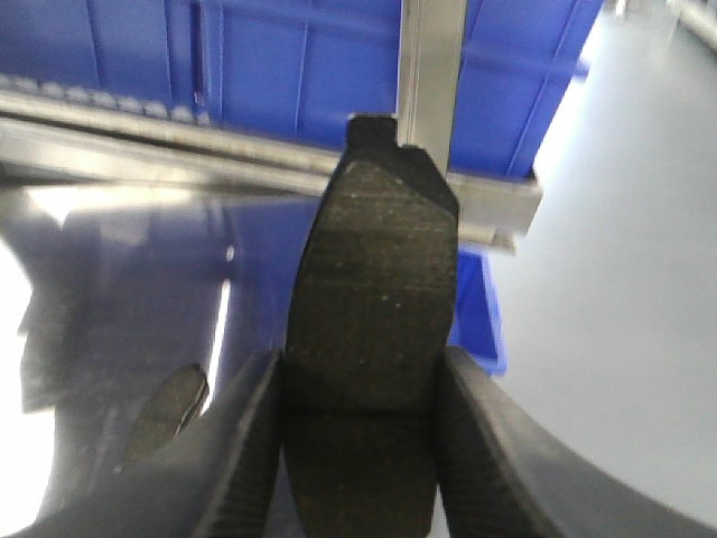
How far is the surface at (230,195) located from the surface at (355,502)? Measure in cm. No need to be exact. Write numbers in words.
Sixty centimetres
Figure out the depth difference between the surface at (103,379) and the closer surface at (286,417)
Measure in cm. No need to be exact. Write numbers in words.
Thirty-four centimetres
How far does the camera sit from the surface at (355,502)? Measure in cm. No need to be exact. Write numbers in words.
Twelve centimetres
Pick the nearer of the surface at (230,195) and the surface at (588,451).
The surface at (230,195)
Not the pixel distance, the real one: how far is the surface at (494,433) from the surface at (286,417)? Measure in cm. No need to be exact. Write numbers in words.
Five centimetres
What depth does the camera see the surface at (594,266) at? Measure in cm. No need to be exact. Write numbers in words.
One hundred eighty-five centimetres
